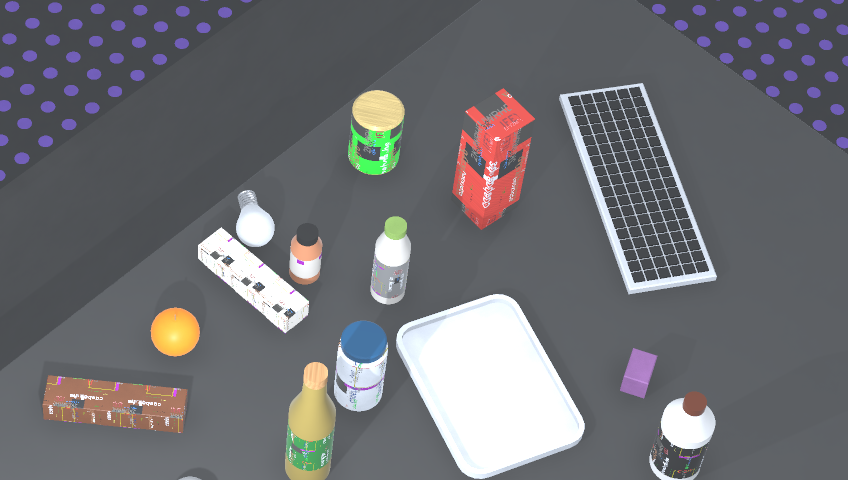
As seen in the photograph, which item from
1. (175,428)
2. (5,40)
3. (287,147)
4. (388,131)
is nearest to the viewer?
(175,428)

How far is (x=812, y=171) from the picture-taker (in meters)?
3.466

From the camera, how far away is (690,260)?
333.1 centimetres

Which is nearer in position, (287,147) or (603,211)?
(603,211)

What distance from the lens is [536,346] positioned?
3228 mm

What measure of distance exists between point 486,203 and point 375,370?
34.9 centimetres

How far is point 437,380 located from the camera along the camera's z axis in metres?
3.194

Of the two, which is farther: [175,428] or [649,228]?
[649,228]

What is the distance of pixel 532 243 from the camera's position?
3.346 meters

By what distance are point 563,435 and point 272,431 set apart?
39.0 centimetres

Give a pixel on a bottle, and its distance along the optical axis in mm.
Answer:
(391, 262), 3182 mm

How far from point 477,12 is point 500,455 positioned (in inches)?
30.80

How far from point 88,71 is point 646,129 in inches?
48.86

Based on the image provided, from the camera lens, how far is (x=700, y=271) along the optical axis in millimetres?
3322

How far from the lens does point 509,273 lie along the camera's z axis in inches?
130.39

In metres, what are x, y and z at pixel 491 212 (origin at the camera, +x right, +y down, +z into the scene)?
(0.096, -0.039, 3.333)

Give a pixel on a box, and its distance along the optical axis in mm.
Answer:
[492,158], 3219 mm

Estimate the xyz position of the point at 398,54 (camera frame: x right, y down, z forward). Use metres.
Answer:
(-0.041, -0.301, 3.816)

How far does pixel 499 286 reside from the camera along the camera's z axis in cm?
329.7
